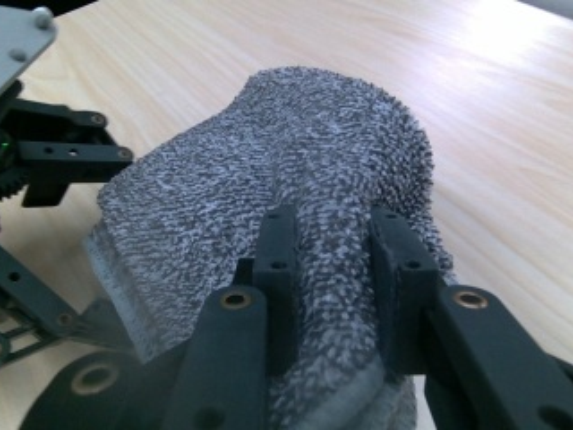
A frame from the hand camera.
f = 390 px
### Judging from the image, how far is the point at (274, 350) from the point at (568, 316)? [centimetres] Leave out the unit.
16.7

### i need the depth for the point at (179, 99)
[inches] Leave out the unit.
11.5

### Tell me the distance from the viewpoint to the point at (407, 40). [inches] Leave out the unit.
12.4

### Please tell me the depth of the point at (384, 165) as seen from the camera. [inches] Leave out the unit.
4.2

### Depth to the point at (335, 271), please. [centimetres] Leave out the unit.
8.2

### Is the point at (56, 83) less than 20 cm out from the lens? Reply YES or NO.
NO

